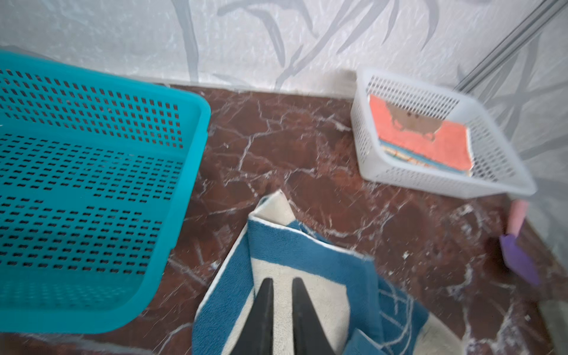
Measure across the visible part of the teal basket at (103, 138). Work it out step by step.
Physical size ≈ 28.4 cm
Edges: (101, 331), (105, 74)
Apparent size = √((105 − 101)² + (331 − 74)²) = 257 px
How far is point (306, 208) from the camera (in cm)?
36.2
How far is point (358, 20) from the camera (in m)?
0.440
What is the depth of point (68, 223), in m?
0.264
